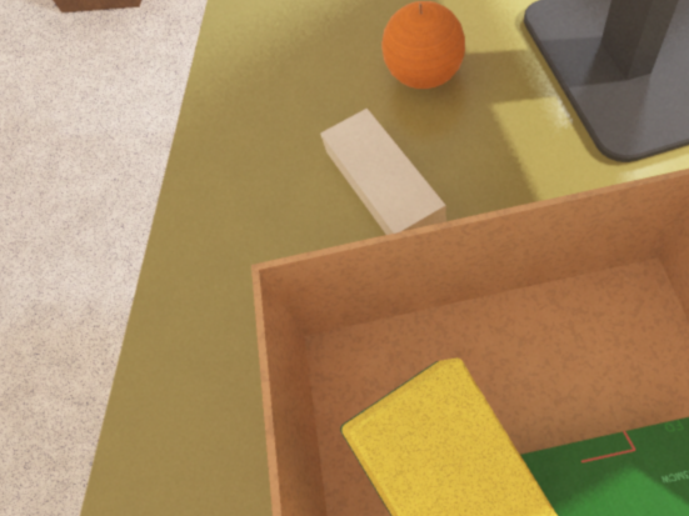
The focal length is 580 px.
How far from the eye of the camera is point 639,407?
15.57 inches

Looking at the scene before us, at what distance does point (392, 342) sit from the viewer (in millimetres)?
454

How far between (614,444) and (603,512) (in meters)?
0.051

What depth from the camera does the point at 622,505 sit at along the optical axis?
323 millimetres

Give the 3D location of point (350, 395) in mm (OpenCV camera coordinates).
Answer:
(5, 104, 441)

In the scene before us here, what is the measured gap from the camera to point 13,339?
1.557 meters

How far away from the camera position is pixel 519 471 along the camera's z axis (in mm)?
295

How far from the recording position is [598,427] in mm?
395

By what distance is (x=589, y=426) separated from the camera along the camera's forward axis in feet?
1.300

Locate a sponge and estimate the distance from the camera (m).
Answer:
[453,484], 0.289 m

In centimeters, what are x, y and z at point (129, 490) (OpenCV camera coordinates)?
(-15.6, 17.1, 44.2)

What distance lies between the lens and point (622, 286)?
0.440 m

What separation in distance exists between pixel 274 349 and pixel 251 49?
40.4cm
